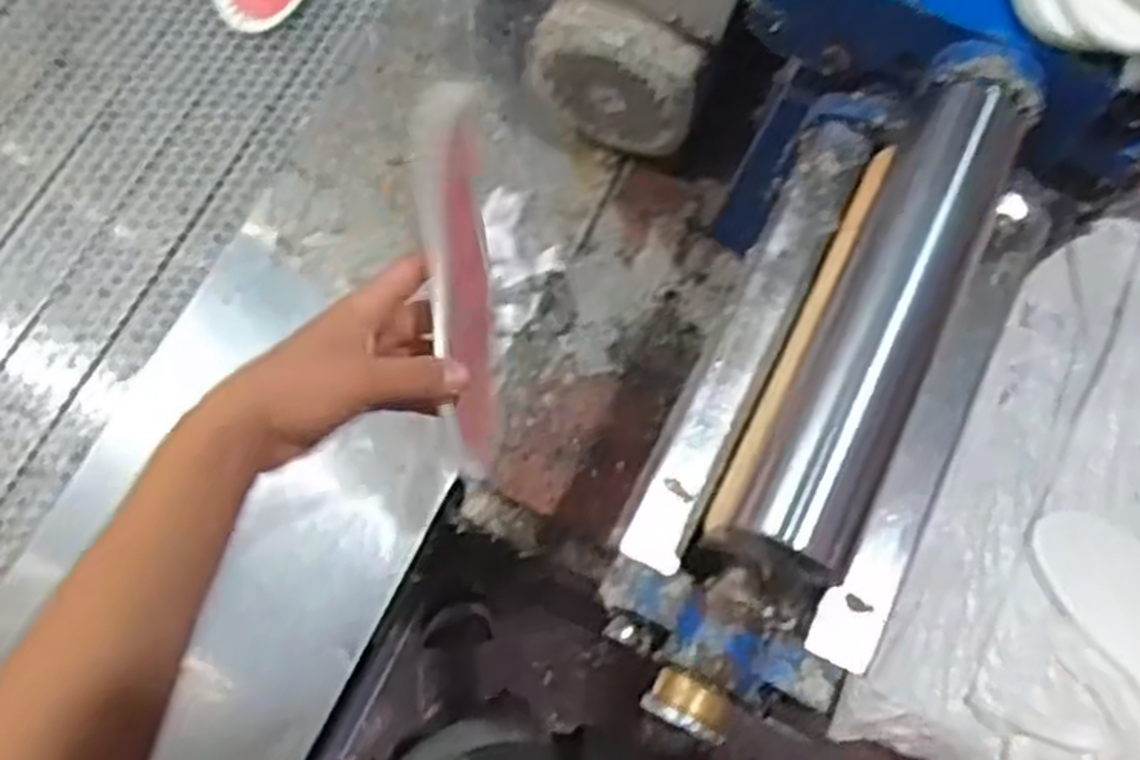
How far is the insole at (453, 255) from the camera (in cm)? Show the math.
Edges: (440, 82), (468, 472)
True span ≈ 20.8 cm
Span in pixels = sqrt((468 - 440)^2 + (472 - 82)^2) = 391 px
Focal length ≈ 980 px
Depth = focal length * true span / span in pixels = 980 * 20.8 / 391 = 52.1 cm
